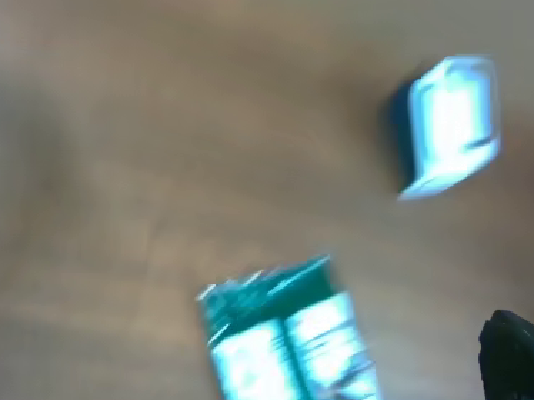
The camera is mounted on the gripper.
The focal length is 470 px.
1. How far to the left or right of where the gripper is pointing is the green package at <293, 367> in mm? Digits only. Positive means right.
45
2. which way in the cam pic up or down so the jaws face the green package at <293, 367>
down
